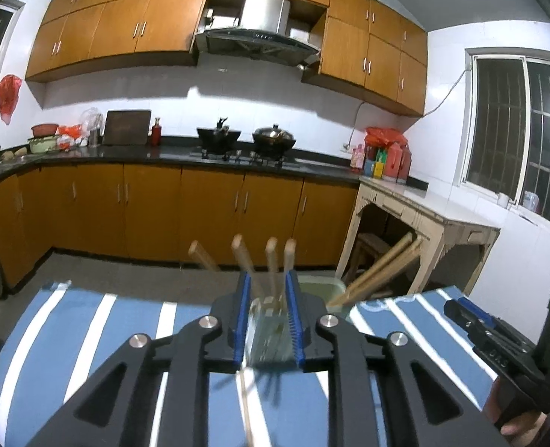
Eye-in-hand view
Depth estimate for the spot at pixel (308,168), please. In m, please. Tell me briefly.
Measured from the camera, the spot at pixel (308,168) is 1.603 meters away.
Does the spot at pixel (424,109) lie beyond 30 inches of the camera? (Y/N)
Y.
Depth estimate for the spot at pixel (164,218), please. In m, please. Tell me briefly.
The camera is separated from the spot at pixel (164,218) by 1.344 meters.
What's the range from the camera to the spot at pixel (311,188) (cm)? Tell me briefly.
Measured from the camera, the spot at pixel (311,188) is 148.7 centimeters away.
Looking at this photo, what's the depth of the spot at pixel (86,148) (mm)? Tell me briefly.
The range from the camera to the spot at pixel (86,148) is 1273 millimeters.
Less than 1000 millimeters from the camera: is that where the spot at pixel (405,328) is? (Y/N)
Y.
